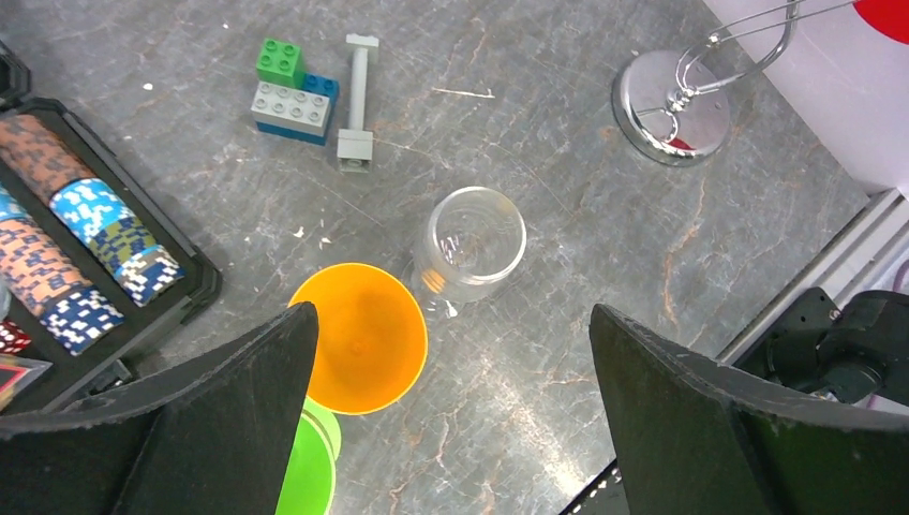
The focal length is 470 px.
Input: Scanning the photo from top to bottom, which of the lime-green cup located at [308, 488] or the orange cup located at [373, 342] would you reach first?
[A] the orange cup
[B] the lime-green cup
Output: [A]
Input: From the camera's perspective, should a hand pushing the small green brick located at [279, 64] sideways toward the gripper start on its right or left side?
[A] left
[B] right
Output: [A]
Input: If a photographer sorted just the lime-green cup located at [308, 488] and the small green brick located at [279, 64] into near and far layers, would the small green brick located at [279, 64] go in the foreground or the background?
[A] the foreground
[B] the background
Output: [B]
